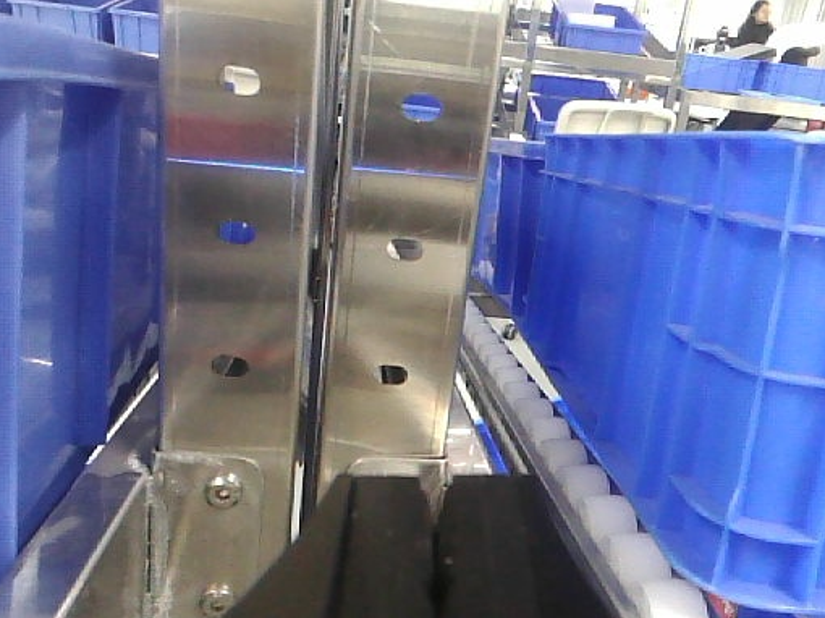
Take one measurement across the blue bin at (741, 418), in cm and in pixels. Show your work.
Real span ~ 16.0 cm
Edges: (741, 135), (741, 604)
Apparent span = 604 - 135 = 469 px
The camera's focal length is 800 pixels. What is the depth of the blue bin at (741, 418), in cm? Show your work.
Depth = focal length * real span / apparent span = 800 * 16.0 / 469 = 27.3 cm
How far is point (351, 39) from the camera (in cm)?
24.9
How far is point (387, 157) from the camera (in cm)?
26.5
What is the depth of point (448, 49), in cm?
25.4
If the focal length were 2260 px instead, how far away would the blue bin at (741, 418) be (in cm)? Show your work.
Depth = focal length * real span / apparent span = 2260 * 16.0 / 469 = 77.1 cm
